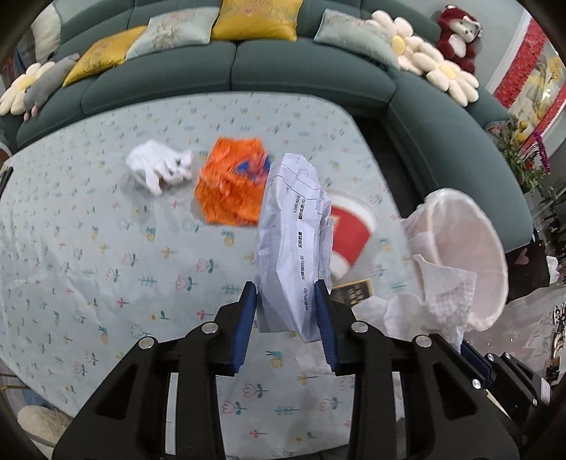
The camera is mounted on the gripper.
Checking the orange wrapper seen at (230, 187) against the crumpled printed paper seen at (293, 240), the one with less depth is the crumpled printed paper.
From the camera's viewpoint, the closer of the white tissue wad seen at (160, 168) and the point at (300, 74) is the white tissue wad seen at (160, 168).
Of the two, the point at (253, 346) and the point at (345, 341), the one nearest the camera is the point at (345, 341).
